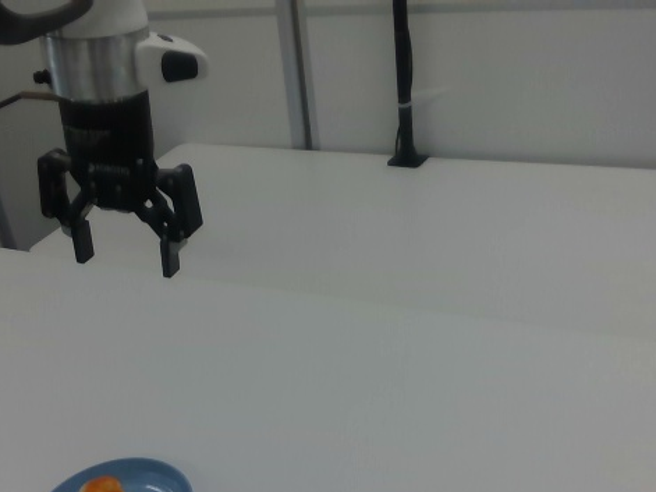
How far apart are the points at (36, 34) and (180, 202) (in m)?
0.182
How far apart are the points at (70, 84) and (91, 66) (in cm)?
2.4
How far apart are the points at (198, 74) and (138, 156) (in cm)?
8.5
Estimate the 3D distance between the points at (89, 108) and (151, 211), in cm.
10.0
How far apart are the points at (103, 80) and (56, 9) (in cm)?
7.9
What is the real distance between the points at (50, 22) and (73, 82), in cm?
6.8
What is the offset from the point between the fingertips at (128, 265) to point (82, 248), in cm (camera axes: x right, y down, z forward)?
-4.4, -1.6, 0.1
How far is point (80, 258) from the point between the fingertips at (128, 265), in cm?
4.7
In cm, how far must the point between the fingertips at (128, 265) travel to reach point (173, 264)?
5.4
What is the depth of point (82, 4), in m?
0.619
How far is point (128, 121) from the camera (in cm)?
70.0
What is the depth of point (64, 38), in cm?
65.6
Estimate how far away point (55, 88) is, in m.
0.683
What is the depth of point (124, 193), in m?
0.736
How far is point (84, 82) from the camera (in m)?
0.668
